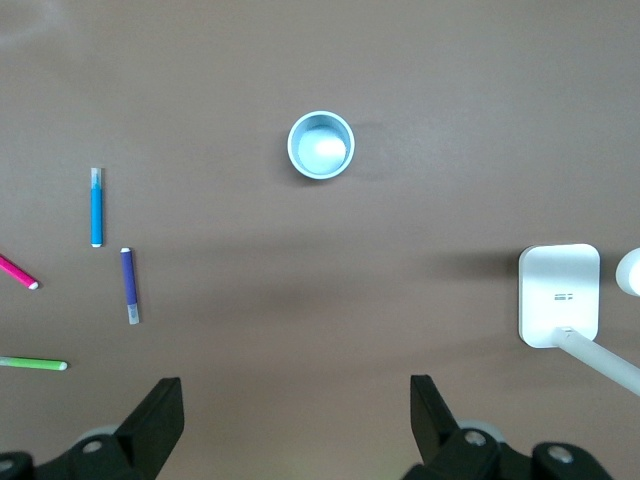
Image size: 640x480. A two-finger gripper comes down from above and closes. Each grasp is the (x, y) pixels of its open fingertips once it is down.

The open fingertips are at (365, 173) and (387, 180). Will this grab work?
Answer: No

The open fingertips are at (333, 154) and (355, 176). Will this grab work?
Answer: Yes

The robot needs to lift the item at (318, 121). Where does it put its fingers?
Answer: [[289, 162], [352, 165]]

